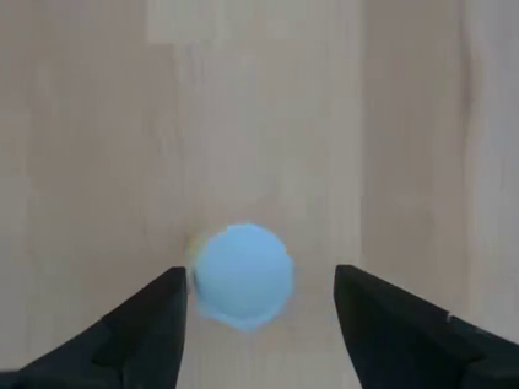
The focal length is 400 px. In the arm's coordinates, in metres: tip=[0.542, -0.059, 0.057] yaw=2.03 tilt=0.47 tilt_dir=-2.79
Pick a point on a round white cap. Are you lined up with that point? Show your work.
Round white cap: at (243, 276)
Spot straight below the gripper: (258, 282)
Offset right in the image ≈ -0.004 m
Offset up in the image ≈ 0.001 m
Image right, in the arm's axes = (cos(yaw), sin(yaw)) = (cos(2.03), sin(2.03)) = (-0.443, 0.896)
Image up, in the arm's axes = (-sin(yaw), cos(yaw)) = (-0.896, -0.443)
Move = offset right * image right + offset up * image up = -0.004 * (-0.443, 0.896) + 0.001 * (-0.896, -0.443) = (0.001, -0.004) m
Target = tip + move = (0.542, -0.059) + (0.001, -0.004) = (0.543, -0.063) m
Length of the move = sqrt(0.001^2 + (-0.004)^2) = 0.004 m
Lined up (within 0.02 m)? 0.004 < 0.02, so yes
